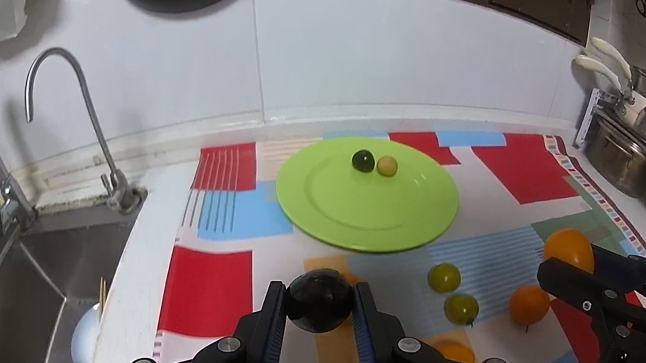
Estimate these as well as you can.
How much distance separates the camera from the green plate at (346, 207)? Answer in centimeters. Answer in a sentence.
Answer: Measured from the camera, the green plate at (346, 207) is 33.2 cm away.
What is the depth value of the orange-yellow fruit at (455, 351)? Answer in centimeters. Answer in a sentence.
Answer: The distance from the camera to the orange-yellow fruit at (455, 351) is 17.9 cm.
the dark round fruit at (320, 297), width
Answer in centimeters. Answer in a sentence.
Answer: The estimated width of the dark round fruit at (320, 297) is 2.7 cm.
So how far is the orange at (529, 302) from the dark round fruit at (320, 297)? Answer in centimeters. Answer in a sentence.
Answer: Between the orange at (529, 302) and the dark round fruit at (320, 297), the distance is 20.8 cm.
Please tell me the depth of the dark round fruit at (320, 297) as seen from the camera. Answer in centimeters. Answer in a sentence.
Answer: From the lens, the dark round fruit at (320, 297) is about 10.4 cm away.
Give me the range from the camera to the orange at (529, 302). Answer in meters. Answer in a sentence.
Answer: Looking through the camera, the orange at (529, 302) is about 0.196 m away.
